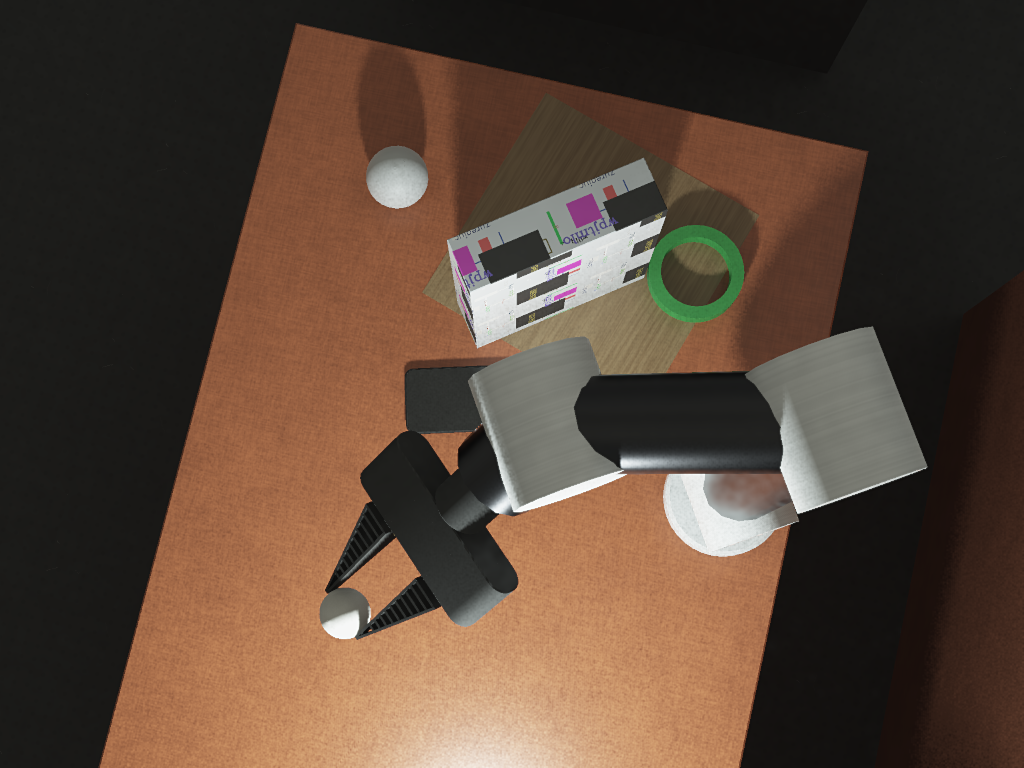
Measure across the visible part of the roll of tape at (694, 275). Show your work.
Physical span ~ 10.5 cm
Edges: (680, 319), (711, 228)
Apparent span = sqrt((711 - 680)**2 + (319 - 228)**2) = 96 px
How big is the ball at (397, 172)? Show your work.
Physical span ~ 6.4 cm
Edges: (397, 146), (397, 207)
Apparent span = 207 - 146 = 61 px
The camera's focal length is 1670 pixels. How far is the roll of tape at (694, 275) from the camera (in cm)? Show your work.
Distance = focal length * physical span / apparent span = 1670 * 10.5 / 96 = 182.7 cm
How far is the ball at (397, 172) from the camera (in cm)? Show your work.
Distance = focal length * physical span / apparent span = 1670 * 6.4 / 61 = 175.2 cm
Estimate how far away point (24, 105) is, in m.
2.510
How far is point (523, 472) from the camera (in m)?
1.188
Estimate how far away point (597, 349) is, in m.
1.790
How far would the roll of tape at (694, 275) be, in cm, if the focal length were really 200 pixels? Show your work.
Distance = focal length * physical span / apparent span = 200 * 10.5 / 96 = 21.9 cm
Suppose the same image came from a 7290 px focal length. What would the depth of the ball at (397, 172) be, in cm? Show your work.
Distance = focal length * physical span / apparent span = 7290 * 6.4 / 61 = 764.9 cm
